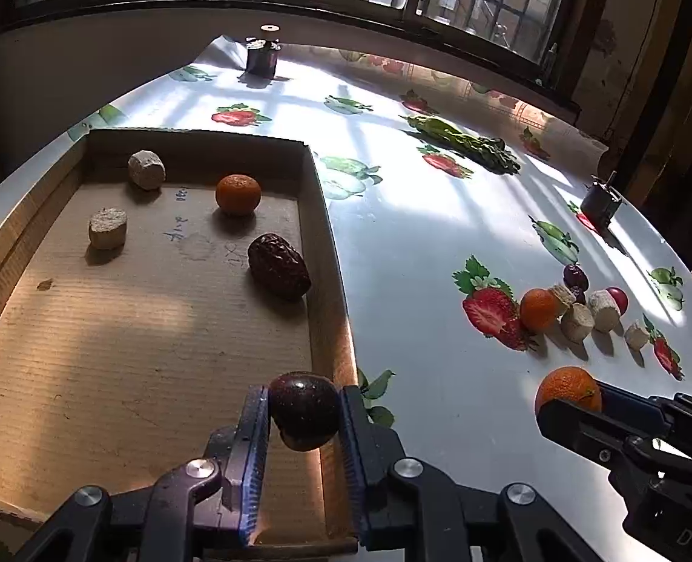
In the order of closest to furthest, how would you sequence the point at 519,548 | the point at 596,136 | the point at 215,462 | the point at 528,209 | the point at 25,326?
the point at 519,548 → the point at 215,462 → the point at 25,326 → the point at 528,209 → the point at 596,136

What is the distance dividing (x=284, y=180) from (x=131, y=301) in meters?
0.180

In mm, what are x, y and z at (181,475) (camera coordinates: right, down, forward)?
(-36, 43, 69)

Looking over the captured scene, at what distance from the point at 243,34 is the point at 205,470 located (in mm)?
1409

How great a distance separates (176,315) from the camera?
18.9 cm

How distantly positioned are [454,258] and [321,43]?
1.172 m

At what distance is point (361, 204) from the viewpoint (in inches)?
12.86

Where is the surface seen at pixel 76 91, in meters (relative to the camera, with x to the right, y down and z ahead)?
(-1.112, -0.840, 1.126)

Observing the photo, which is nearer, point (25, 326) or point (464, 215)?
point (25, 326)

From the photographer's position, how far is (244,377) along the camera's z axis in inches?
6.88

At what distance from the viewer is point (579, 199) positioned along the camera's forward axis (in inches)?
22.02

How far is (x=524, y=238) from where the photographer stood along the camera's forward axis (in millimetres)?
369

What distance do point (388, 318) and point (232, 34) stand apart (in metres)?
1.308

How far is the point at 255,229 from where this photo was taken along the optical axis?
10.22 inches

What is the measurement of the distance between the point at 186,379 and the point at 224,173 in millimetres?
201

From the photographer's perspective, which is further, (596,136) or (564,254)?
(596,136)

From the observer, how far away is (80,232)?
0.700ft

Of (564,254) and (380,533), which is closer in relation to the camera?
(380,533)

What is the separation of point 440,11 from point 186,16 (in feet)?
3.097

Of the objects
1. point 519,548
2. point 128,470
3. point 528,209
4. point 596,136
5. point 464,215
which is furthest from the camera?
point 596,136

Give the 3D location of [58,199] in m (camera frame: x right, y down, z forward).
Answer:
(-0.217, -0.067, 0.218)

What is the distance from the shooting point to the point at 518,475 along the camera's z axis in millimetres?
173

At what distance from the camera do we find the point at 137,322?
0.584 feet
